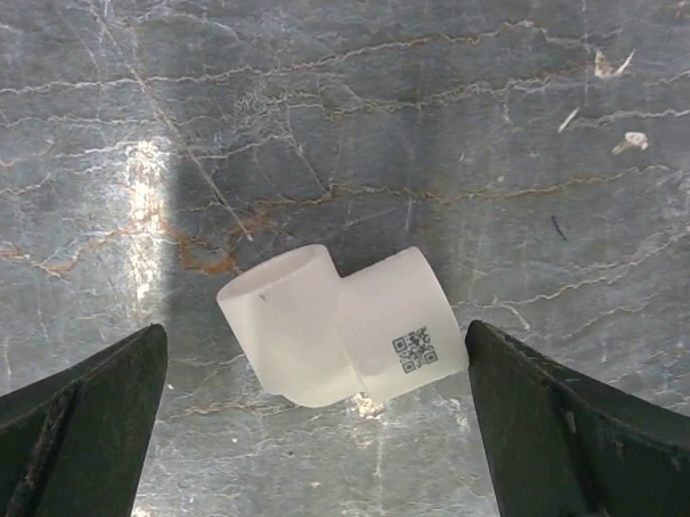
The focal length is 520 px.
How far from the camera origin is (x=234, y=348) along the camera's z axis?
168mm

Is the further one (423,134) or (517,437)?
(423,134)

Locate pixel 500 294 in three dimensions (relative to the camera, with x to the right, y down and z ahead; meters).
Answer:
(0.051, 0.012, 0.173)

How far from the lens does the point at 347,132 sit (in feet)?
0.508

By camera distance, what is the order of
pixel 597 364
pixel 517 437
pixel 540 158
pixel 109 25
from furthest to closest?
pixel 597 364, pixel 540 158, pixel 109 25, pixel 517 437

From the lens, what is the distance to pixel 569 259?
17.2cm

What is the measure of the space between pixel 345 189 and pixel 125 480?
0.098 metres

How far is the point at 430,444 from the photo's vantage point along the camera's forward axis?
0.184 metres

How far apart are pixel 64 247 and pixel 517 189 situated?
0.460 feet

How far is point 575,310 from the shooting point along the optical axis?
0.177 metres

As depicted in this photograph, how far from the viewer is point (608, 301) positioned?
0.177 m

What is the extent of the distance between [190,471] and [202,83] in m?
0.128

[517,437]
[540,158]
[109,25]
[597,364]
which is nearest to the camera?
[517,437]

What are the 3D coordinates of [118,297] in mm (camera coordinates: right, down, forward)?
(-71, 12, 159)

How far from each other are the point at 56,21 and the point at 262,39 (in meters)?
0.056

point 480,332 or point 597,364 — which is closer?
point 480,332

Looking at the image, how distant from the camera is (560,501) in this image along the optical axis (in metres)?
0.095

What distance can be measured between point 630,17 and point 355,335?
0.400 feet

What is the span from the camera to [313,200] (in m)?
0.159

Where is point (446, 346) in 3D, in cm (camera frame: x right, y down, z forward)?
(2.6, 2.2, 13.3)

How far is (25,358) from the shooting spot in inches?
6.33

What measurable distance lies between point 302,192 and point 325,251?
23mm

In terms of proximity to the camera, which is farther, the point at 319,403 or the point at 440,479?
the point at 440,479
